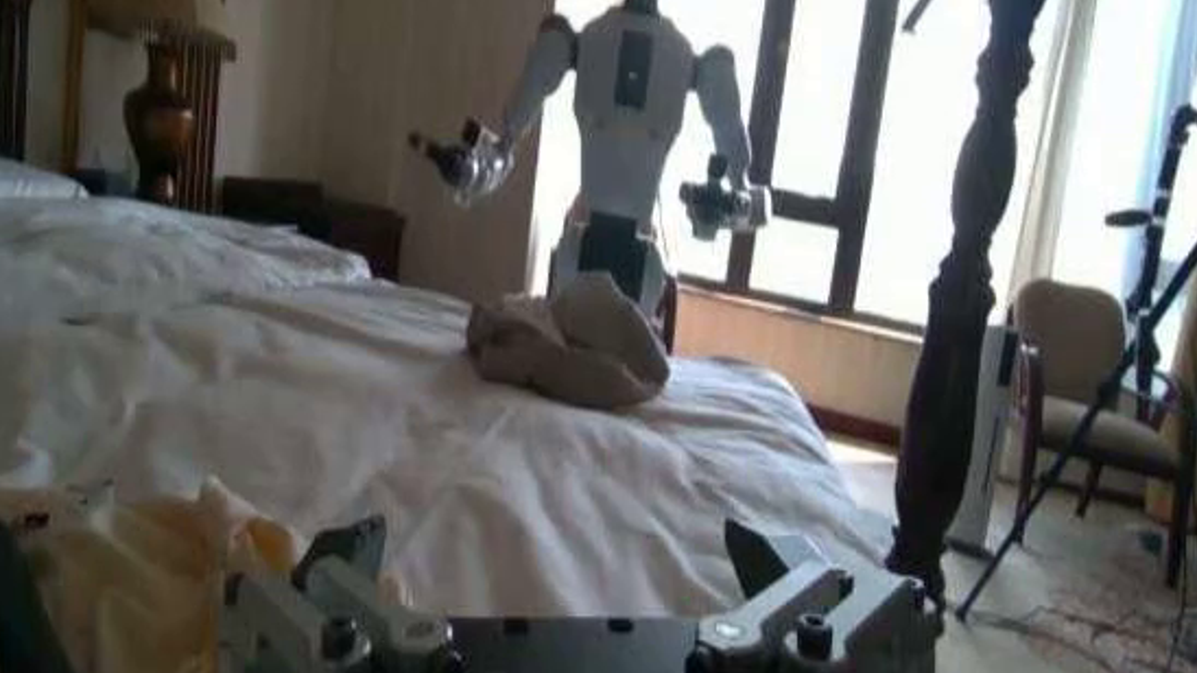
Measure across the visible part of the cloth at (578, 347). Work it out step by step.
Real span: about 29.2 cm
Opposite edges: (482, 376), (650, 327)
Span in the image = sqrt((650 - 482)^2 + (376 - 327)^2) = 175 px
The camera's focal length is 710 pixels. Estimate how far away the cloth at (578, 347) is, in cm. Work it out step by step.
Depth = focal length * real span / span in the image = 710 * 29.2 / 175 = 118.5 cm
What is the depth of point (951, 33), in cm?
409.9
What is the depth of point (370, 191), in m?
3.733
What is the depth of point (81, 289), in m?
1.005
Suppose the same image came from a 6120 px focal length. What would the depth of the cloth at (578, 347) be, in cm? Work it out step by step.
Depth = focal length * real span / span in the image = 6120 * 29.2 / 175 = 1021.2 cm
